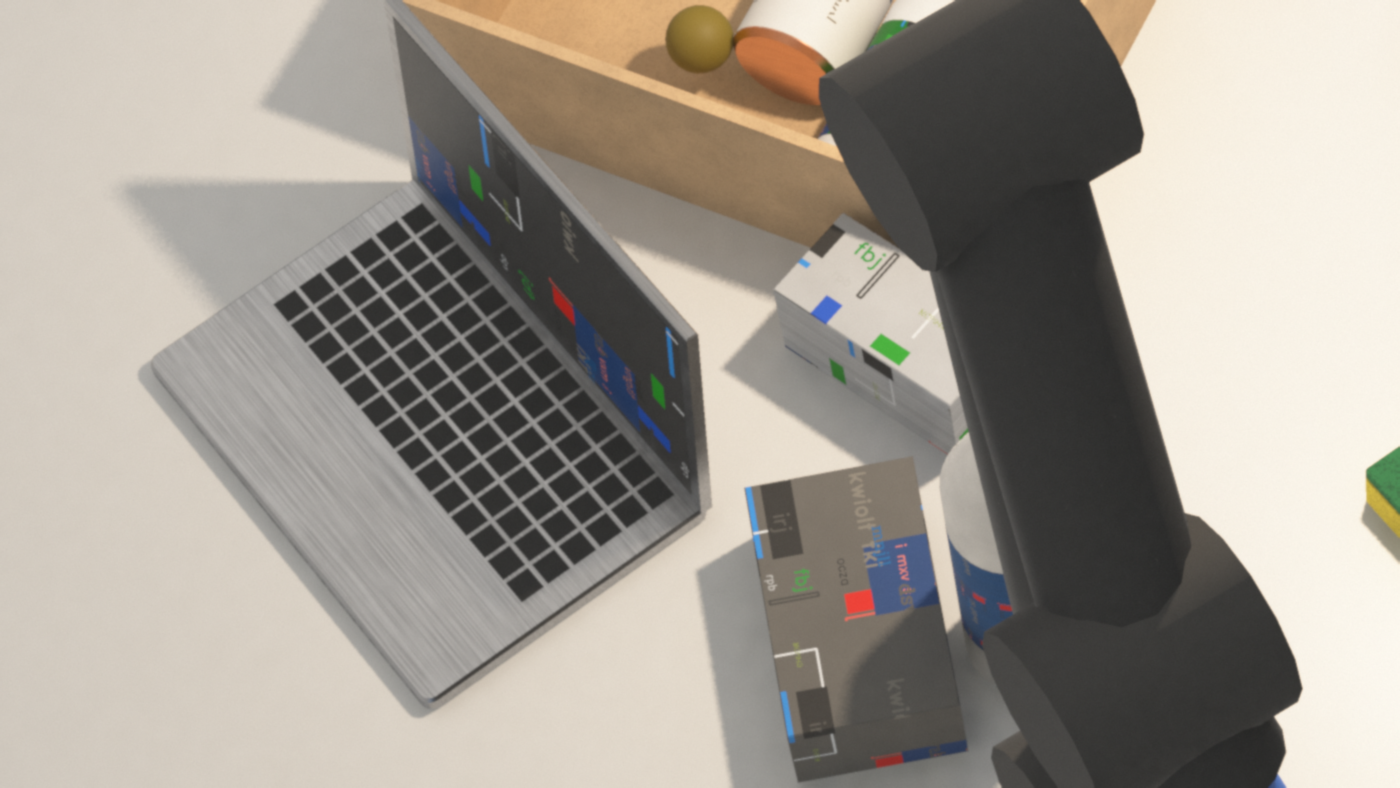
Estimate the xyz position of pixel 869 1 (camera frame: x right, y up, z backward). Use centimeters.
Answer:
(10.3, 23.8, -322.2)

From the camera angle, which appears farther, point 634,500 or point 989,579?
point 634,500

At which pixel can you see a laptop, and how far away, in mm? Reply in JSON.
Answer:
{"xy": [457, 395], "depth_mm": 3173}

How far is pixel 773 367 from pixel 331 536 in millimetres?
282

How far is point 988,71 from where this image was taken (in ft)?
7.52

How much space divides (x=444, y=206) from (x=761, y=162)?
0.21 metres

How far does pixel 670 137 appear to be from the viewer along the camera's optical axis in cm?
317.3

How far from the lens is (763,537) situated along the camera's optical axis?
9.996ft

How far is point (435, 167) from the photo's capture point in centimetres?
319.6

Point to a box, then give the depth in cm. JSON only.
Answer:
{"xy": [873, 329], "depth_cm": 309.6}

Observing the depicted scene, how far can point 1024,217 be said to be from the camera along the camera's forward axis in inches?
90.96

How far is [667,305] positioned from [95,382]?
0.43m

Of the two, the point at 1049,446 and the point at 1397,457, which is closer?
the point at 1049,446

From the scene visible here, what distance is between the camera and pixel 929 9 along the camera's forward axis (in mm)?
3208

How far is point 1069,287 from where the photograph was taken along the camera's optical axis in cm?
232.0

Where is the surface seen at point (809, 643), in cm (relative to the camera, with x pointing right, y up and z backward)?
(6.2, -14.1, -301.0)

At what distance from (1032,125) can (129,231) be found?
109.7cm

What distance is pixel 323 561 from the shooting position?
10.267 feet
